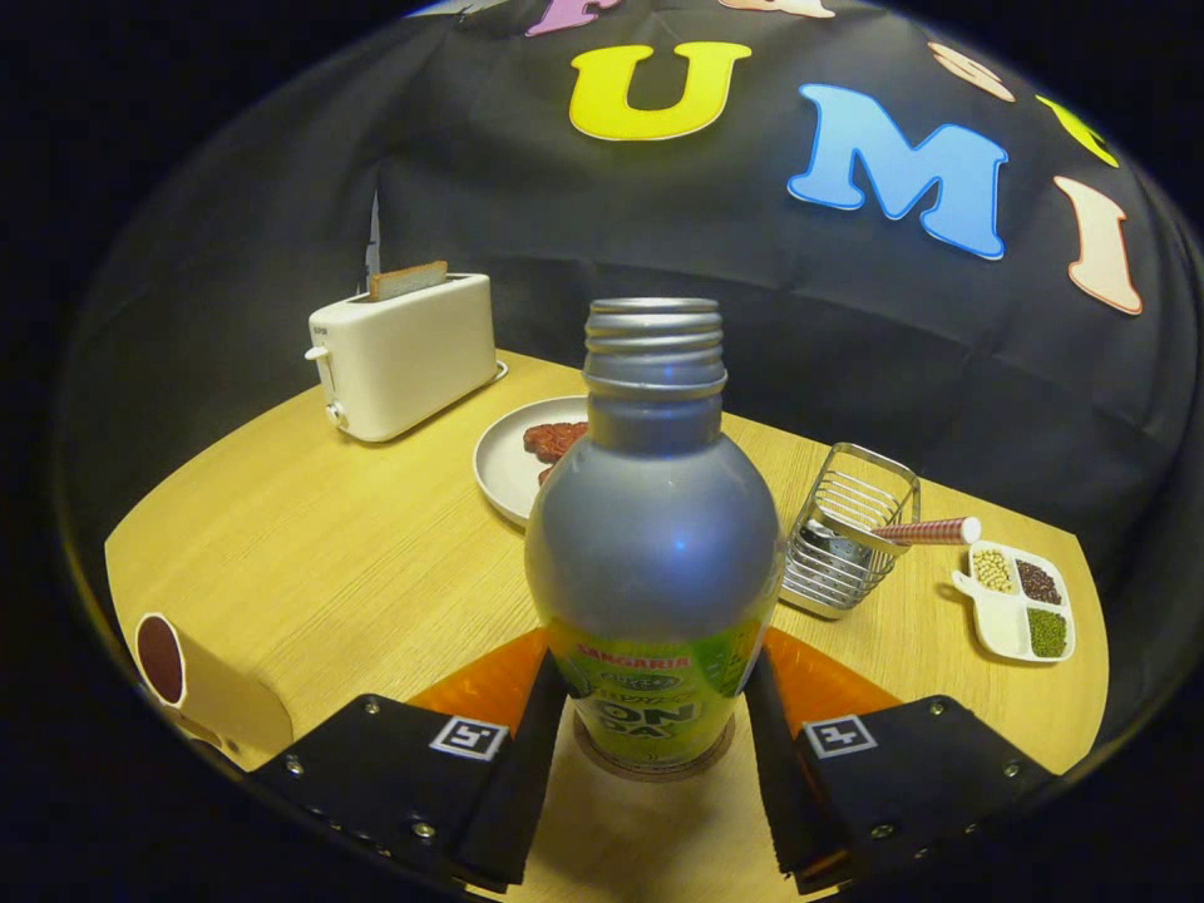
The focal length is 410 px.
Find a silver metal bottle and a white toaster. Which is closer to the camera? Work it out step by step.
Silver metal bottle: at (651, 527), depth ≈ 7.4 cm
White toaster: at (406, 354), depth ≈ 35.8 cm
Compare the depths: 7.4 < 35.8
Closer to the camera: silver metal bottle
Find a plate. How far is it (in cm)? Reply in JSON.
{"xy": [513, 470], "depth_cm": 35.2}
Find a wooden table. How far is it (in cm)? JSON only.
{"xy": [350, 552], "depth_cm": 25.7}
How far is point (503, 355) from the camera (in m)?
0.608
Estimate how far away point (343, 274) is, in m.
0.642
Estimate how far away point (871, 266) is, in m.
0.408
